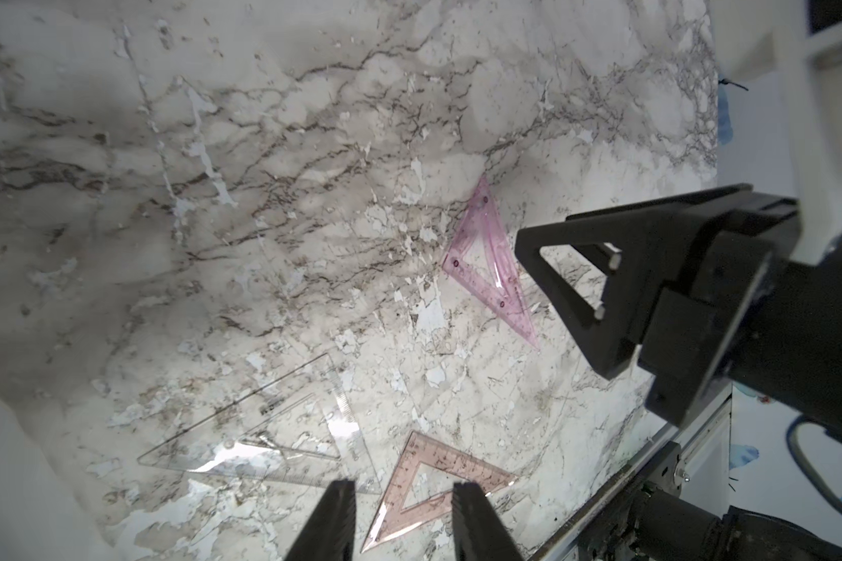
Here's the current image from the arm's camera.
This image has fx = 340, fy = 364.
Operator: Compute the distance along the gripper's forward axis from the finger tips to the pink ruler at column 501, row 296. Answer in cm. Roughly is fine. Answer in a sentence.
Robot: The forward offset of the pink ruler at column 501, row 296 from the gripper's fingertips along the tool axis is 16cm.
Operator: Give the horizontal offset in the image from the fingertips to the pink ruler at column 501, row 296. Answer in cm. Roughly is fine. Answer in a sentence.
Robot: The side-to-side move that centers the gripper on the pink ruler at column 501, row 296 is 7cm to the right.
